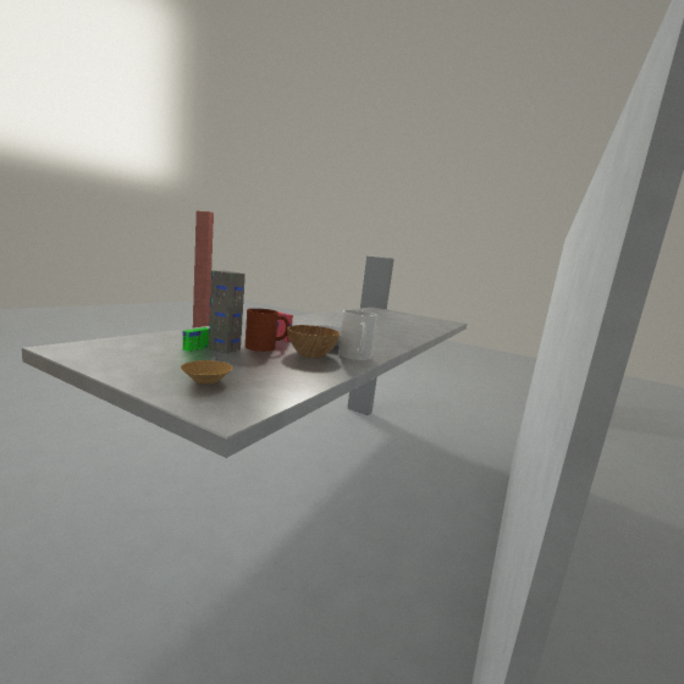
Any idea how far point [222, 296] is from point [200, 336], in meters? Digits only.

0.109

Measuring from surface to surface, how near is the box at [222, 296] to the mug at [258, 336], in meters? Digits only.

0.020

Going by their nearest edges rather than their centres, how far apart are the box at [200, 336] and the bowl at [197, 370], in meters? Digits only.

0.150

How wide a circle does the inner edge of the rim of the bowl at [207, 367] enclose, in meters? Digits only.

0.083

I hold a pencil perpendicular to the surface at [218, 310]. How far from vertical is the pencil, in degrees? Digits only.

90

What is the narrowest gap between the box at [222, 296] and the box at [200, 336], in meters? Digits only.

0.010

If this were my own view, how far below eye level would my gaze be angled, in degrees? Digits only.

12

